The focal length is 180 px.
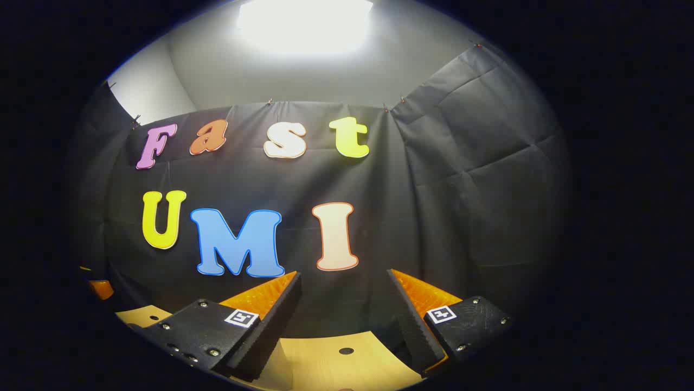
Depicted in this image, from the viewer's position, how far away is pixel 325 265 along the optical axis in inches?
28.84

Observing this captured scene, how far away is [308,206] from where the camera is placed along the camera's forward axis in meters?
0.777

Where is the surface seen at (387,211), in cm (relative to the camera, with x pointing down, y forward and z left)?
(7.4, 91.1, -23.0)

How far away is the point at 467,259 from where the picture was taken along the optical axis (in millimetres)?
640

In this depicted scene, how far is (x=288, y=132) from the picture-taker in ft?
2.692

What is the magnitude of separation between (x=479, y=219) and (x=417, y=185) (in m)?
0.458

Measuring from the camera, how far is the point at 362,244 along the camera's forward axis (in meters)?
0.833

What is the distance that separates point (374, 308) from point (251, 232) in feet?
2.436

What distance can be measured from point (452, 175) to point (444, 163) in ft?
0.278

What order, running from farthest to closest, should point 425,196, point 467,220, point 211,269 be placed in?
point 425,196, point 467,220, point 211,269

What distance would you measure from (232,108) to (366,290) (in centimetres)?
139.8

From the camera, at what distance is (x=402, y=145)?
1058 mm

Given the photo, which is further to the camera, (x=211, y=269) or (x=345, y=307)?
(x=345, y=307)

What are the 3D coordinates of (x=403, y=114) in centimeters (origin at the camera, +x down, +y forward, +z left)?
(-68.4, 106.1, -42.4)

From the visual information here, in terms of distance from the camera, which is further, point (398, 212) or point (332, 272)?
point (398, 212)

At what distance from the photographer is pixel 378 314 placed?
2.395 feet

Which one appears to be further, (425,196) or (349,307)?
(425,196)

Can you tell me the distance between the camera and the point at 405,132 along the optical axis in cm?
106.3

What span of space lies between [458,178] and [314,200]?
71.4 cm

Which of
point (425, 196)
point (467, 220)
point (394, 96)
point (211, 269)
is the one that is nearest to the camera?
point (211, 269)

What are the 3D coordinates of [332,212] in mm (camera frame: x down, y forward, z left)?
(66, 795, 55)

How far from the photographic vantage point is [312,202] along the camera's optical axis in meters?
0.788

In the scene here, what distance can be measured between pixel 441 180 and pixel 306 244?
77.0 cm
